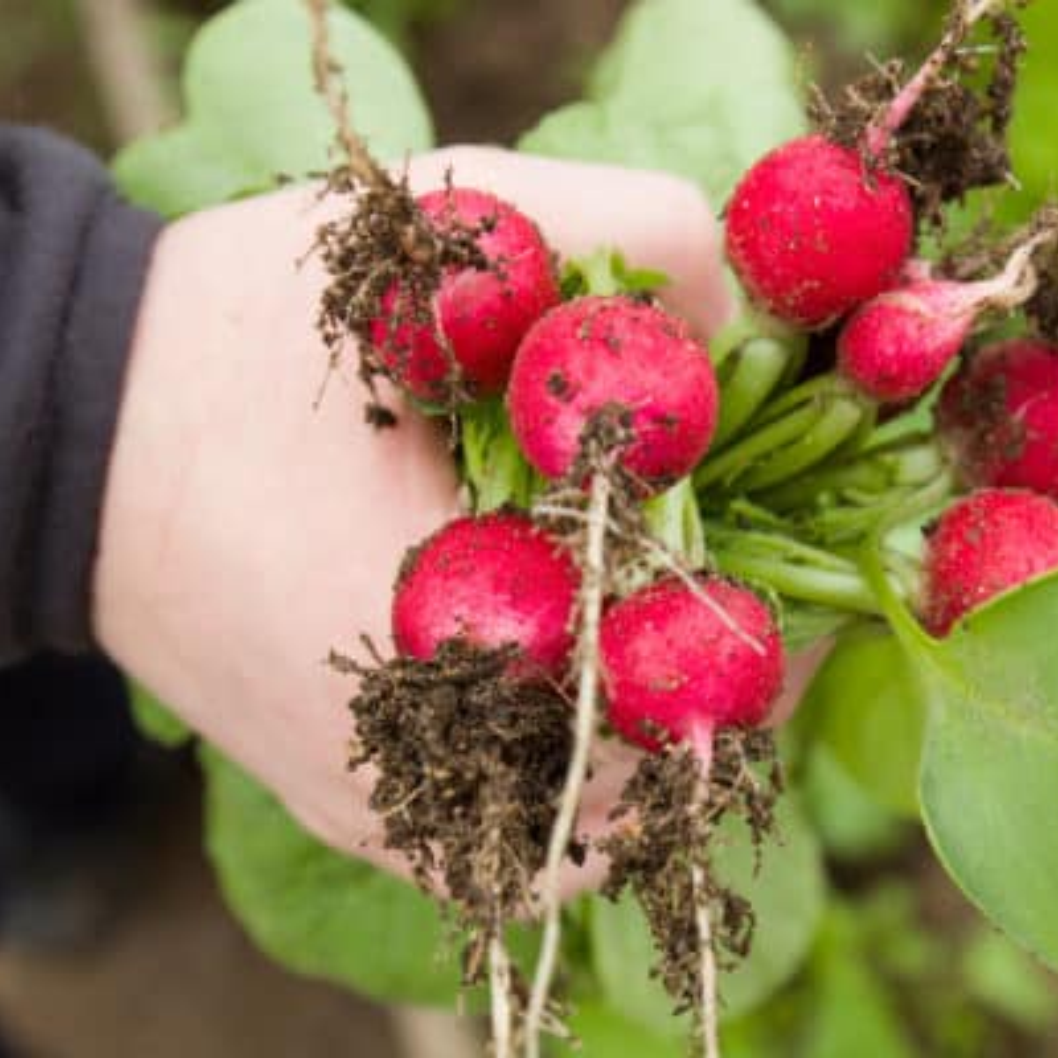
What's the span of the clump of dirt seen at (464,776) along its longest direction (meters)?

0.040 meters.

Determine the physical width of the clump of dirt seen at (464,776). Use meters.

0.025 meters.

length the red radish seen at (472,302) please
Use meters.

0.027 meters.

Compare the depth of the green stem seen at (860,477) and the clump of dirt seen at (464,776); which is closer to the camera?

The clump of dirt.

